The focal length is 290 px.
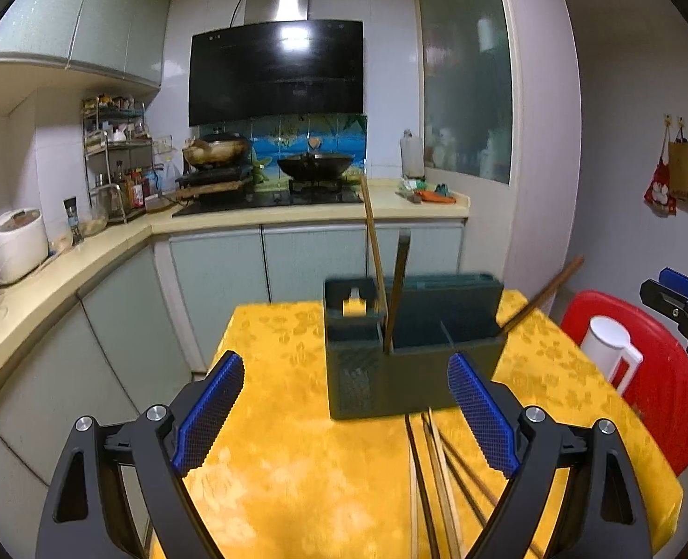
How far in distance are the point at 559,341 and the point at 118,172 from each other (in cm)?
162.8

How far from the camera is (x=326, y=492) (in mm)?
238

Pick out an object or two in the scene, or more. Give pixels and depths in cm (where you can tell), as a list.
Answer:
- pale chopstick (373, 245): 28.1 cm
- kitchen counter (112, 245): 66.2 cm
- dark chopstick (399, 292): 21.6 cm
- red chair (661, 390)
- yellow tablecloth (298, 436): 30.5 cm
- brown chopstick (542, 294): 26.5 cm

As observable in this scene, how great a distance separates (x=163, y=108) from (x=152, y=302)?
106.2cm

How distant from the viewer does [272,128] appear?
1.283m

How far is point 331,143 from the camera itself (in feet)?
4.447

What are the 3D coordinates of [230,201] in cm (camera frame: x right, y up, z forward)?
(-46.4, 32.0, 108.6)

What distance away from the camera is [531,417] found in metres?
0.066

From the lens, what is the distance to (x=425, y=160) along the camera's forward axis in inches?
54.34

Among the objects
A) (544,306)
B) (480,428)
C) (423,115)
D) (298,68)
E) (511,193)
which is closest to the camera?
(480,428)

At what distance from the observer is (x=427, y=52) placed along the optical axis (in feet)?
3.611

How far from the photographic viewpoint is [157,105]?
3.606 ft

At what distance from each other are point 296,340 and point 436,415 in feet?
0.857

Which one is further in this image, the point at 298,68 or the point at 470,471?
the point at 298,68

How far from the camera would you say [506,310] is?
55.1cm

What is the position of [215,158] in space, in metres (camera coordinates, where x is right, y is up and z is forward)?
(-0.506, 0.478, 0.984)

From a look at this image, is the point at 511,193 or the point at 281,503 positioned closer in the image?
the point at 281,503

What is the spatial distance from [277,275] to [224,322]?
310mm
